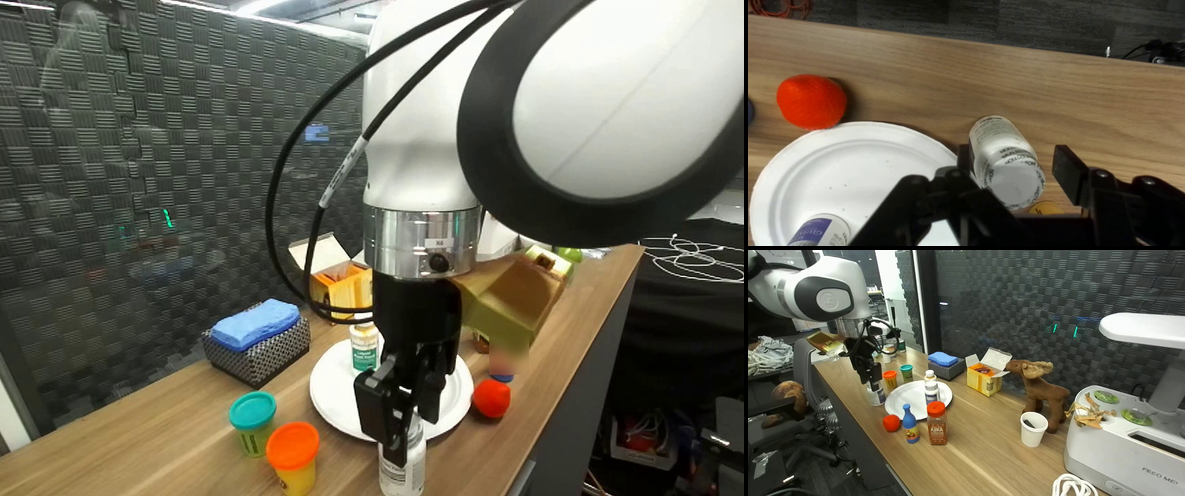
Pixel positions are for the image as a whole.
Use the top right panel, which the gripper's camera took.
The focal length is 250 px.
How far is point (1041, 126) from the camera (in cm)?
23.8
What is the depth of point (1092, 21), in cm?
128.0
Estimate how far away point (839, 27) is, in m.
0.20
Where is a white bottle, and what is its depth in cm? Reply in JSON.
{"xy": [1003, 154], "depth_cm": 15.8}
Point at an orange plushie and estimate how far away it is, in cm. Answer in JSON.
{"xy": [812, 102], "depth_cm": 17.7}
